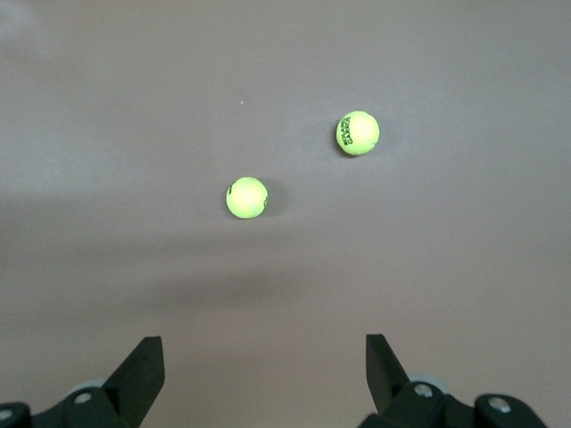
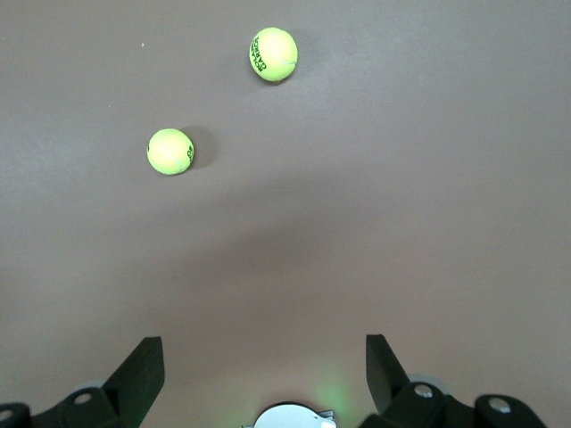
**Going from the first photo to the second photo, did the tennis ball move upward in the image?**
yes

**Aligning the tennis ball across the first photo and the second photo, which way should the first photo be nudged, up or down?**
up

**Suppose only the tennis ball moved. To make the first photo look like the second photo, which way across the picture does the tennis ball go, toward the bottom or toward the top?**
toward the top

